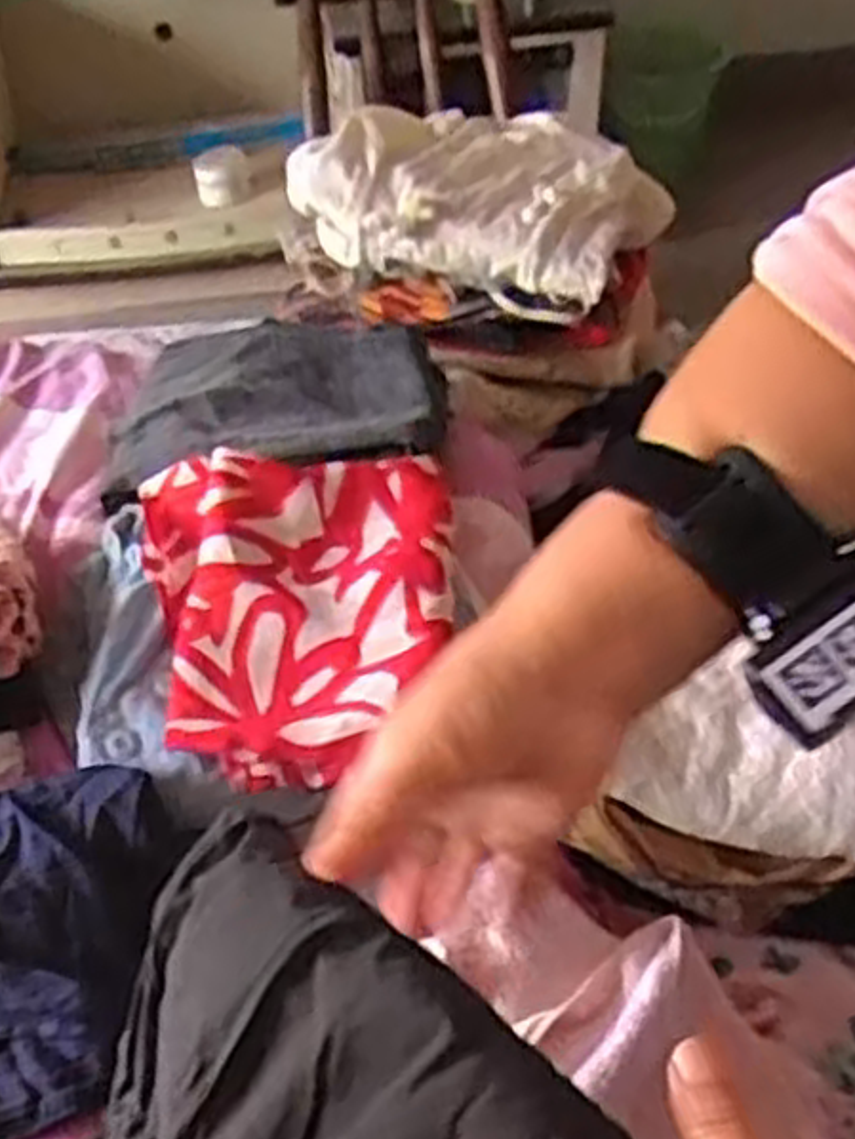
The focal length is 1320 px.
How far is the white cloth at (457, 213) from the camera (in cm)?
100.3
